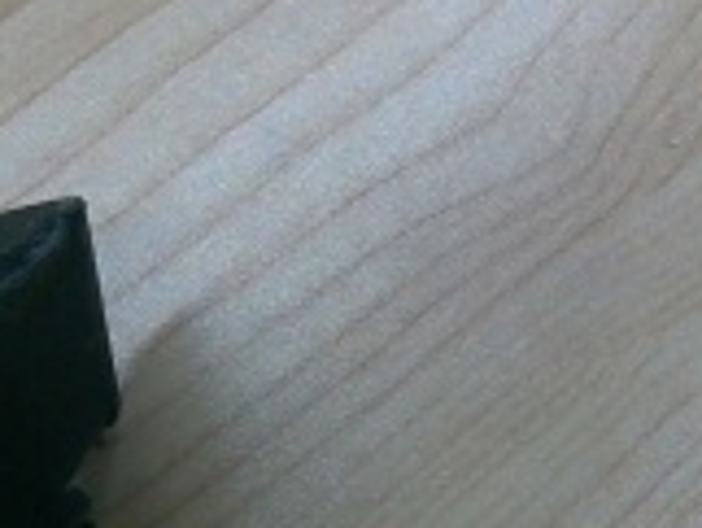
**Question:** Where along the depth axis is pixel 6,28, counting from the camera?
A) 120 mm
B) 58 mm
C) 249 mm
**Answer:** A) 120 mm

**Question:** Where along the depth axis is pixel 150,154, counting from the camera?
A) 111 mm
B) 66 mm
**Answer:** A) 111 mm

**Question:** Where along the depth axis is pixel 359,93, counting from the camera?
A) 62 mm
B) 110 mm
C) 356 mm
D) 198 mm
**Answer:** B) 110 mm

**Question:** Where along the depth axis is pixel 516,320, counting from the camera?
A) 98 mm
B) 191 mm
**Answer:** A) 98 mm

